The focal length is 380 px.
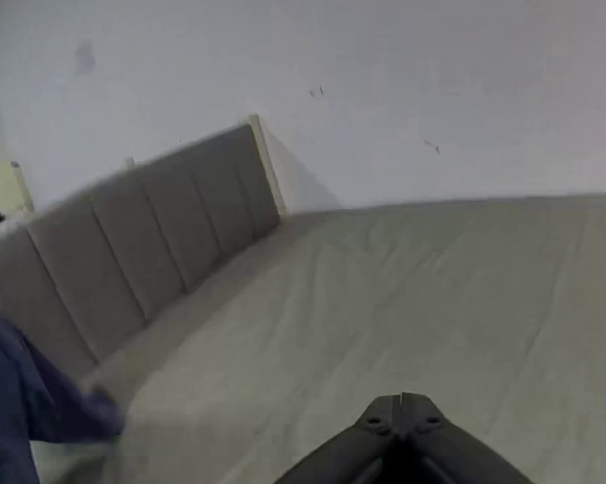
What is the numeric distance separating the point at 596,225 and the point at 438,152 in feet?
1.620

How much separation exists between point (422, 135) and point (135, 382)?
0.948 m

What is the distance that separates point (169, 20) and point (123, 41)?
363 millimetres

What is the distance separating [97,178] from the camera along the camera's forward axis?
7.083 ft

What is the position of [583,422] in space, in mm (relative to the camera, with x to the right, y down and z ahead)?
(296, 205, 298)

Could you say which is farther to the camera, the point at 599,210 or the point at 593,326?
the point at 599,210

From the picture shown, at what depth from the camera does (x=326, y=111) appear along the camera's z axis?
1140 mm

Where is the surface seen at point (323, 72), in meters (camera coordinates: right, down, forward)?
(0.044, -0.519, 1.081)

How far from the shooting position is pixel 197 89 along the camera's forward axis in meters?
1.388

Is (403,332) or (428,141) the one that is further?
(428,141)

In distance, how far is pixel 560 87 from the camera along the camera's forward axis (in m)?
0.730

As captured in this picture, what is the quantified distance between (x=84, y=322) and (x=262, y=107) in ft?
2.880

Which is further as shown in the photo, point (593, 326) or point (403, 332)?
point (403, 332)

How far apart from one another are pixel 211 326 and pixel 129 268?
0.278 m

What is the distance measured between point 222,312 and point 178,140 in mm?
1017

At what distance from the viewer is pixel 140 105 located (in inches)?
63.78

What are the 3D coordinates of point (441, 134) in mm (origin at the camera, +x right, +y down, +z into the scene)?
(377, -307, 970)

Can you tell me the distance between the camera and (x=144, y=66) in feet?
4.920

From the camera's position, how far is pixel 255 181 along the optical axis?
49.57 inches

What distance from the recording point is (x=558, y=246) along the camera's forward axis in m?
0.621

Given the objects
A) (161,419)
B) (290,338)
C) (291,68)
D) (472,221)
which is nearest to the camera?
(161,419)

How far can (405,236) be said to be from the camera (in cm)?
89.0

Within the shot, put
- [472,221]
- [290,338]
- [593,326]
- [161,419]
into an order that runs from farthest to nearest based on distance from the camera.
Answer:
1. [472,221]
2. [290,338]
3. [161,419]
4. [593,326]
